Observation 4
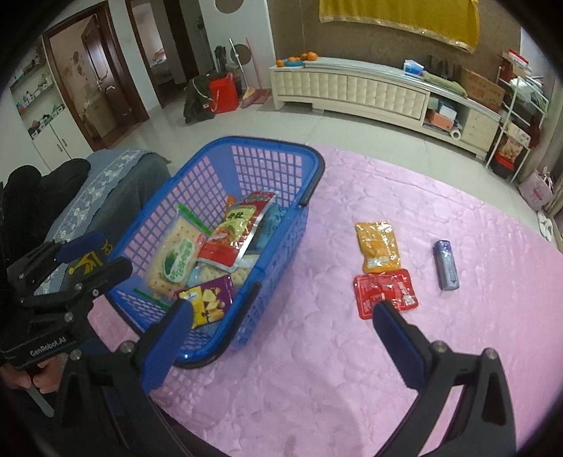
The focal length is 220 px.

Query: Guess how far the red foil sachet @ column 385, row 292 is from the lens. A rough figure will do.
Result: About 25 centimeters.
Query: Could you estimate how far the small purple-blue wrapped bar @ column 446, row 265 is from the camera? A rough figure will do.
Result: About 24 centimeters.
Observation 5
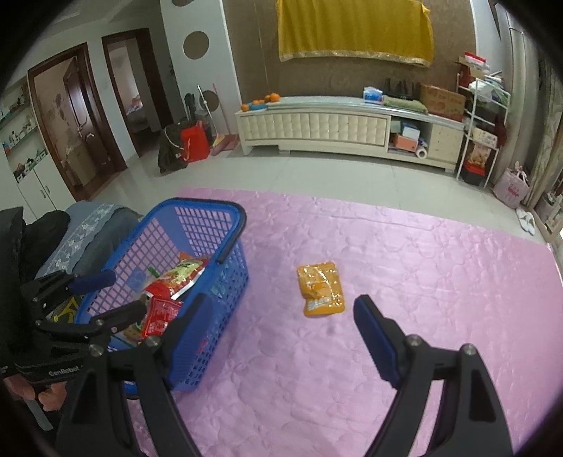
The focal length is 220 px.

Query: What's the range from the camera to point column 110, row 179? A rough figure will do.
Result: About 213 centimeters.
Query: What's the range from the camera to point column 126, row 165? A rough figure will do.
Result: About 219 centimeters.
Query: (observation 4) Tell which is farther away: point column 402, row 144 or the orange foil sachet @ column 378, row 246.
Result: Point column 402, row 144.
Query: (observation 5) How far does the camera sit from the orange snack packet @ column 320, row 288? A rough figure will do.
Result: About 31 centimeters.
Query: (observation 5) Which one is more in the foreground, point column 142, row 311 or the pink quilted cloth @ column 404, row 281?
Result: Point column 142, row 311.
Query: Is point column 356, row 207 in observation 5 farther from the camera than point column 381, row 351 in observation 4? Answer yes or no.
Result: Yes.
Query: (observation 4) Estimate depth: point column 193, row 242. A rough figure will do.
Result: About 27 centimeters.
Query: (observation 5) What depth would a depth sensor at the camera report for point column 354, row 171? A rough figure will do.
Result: About 131 centimeters.
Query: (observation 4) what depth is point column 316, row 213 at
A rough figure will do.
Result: About 34 centimeters.
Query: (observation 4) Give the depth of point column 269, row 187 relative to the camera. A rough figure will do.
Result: About 31 centimeters.
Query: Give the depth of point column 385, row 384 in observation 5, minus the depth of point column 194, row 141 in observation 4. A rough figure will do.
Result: -122 centimeters.
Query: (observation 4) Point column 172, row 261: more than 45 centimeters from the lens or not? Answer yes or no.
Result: No.
